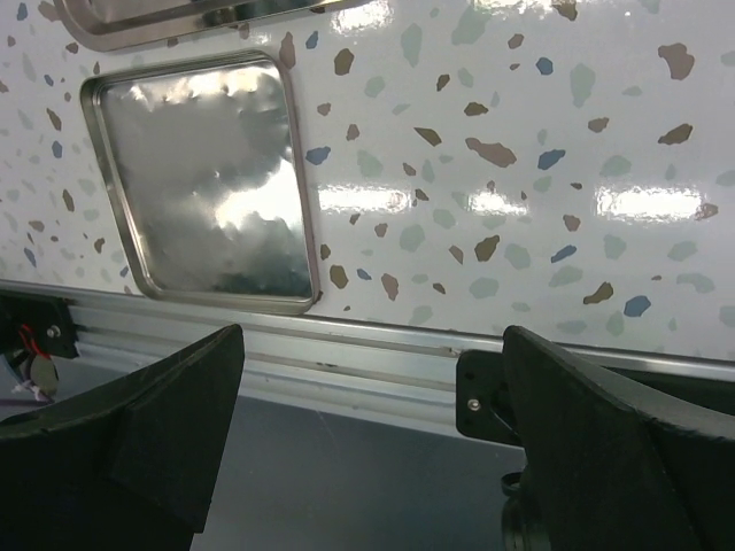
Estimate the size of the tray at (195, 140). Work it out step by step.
True span ≈ 18.9 cm
Edges: (180, 63), (220, 305)
Apparent span = √((220 - 180)² + (305 - 63)²) = 245 px
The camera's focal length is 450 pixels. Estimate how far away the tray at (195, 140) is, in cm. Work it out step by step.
Depth = focal length × true span / apparent span = 450 × 18.9 / 245 = 34.7 cm
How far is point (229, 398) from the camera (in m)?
0.13
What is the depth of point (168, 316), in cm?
41.7
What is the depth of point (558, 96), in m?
0.24
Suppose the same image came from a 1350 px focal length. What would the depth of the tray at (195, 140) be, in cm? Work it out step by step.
Depth = focal length × true span / apparent span = 1350 × 18.9 / 245 = 104.1 cm
